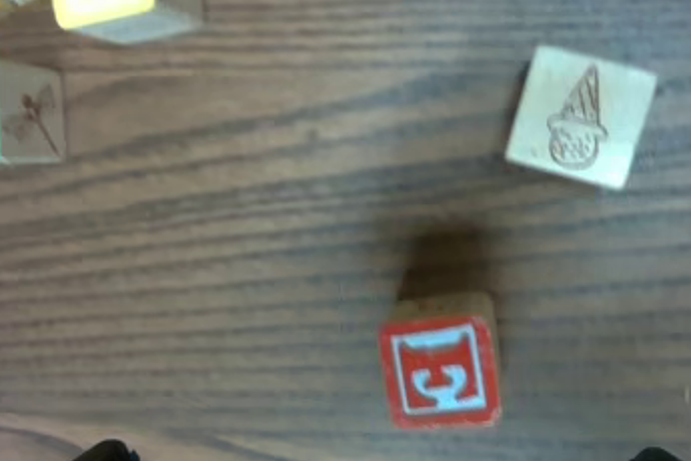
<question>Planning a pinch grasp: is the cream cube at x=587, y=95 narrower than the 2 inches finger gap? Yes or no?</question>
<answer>Yes</answer>
